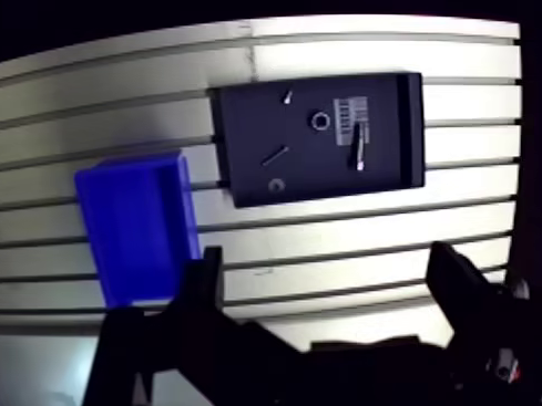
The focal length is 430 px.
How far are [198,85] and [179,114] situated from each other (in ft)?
0.122

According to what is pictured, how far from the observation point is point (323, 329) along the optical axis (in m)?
0.518

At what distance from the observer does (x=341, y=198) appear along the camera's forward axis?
0.478 meters

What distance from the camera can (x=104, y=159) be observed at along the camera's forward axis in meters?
0.439

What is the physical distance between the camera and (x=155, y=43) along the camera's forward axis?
409mm

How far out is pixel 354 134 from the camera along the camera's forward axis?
447mm

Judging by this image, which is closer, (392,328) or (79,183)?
(79,183)

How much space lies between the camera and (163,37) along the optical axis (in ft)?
1.337

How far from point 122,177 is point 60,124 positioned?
0.310 feet

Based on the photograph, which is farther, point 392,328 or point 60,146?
point 392,328

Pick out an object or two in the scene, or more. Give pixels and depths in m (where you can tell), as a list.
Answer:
- ring-shaped washer (319, 121)
- blue bin (134, 226): 0.465 m
- barcode label (345, 107): 0.438 m
- thin screw (275, 155): 0.444 m
- black tray (248, 126): 0.436 m

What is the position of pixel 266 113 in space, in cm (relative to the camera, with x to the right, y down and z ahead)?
(-0.4, -9.3, 43.4)

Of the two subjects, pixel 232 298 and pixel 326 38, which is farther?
pixel 232 298

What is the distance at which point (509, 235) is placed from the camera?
51.3 cm

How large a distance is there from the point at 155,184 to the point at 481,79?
399 millimetres

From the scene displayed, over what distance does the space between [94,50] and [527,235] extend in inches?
67.72

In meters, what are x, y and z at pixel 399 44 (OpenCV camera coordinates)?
(0.141, -0.172, 0.426)

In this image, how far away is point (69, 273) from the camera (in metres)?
0.481
